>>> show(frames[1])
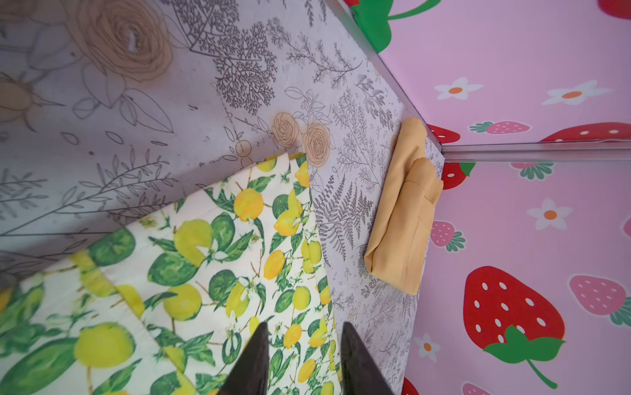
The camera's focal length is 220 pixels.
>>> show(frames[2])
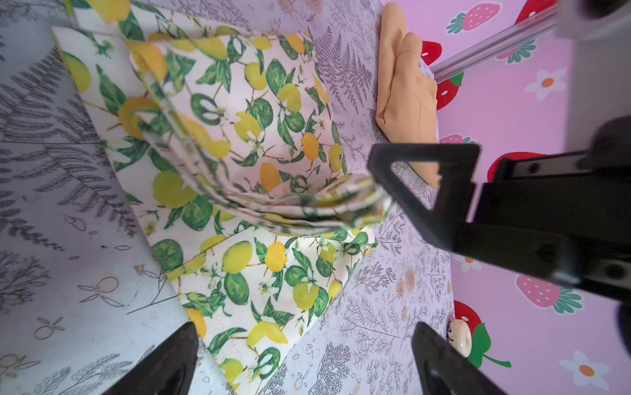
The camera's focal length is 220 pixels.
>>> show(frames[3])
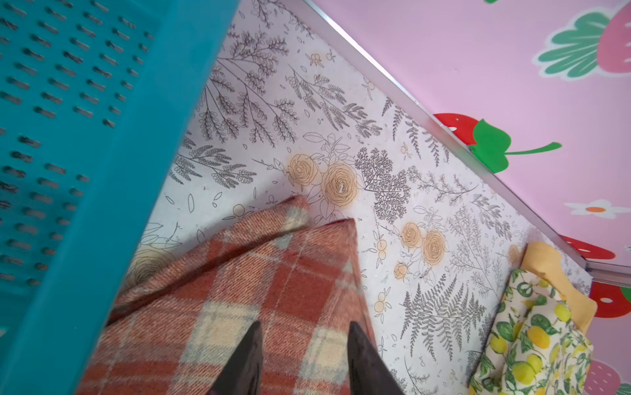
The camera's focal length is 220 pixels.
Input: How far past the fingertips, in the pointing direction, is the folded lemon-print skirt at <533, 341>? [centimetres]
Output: The forward distance from the fingertips along the approach axis to the folded lemon-print skirt at <533, 341> is 10.9 cm.
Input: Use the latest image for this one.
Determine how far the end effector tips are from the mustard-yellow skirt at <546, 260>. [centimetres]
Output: Straight-line range from the fingertips to the mustard-yellow skirt at <546, 260>: 42.7 cm.
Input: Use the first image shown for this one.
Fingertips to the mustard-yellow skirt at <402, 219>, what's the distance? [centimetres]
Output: Distance from the fingertips to the mustard-yellow skirt at <402, 219>: 25.9 cm.
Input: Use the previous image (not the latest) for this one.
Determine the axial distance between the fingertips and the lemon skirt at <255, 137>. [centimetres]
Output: The fingertips would come level with the lemon skirt at <255, 137> after a forward move of 11.4 cm.
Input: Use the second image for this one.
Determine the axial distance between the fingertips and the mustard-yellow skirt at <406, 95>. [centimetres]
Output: The forward distance from the fingertips along the approach axis to the mustard-yellow skirt at <406, 95> is 31.5 cm.
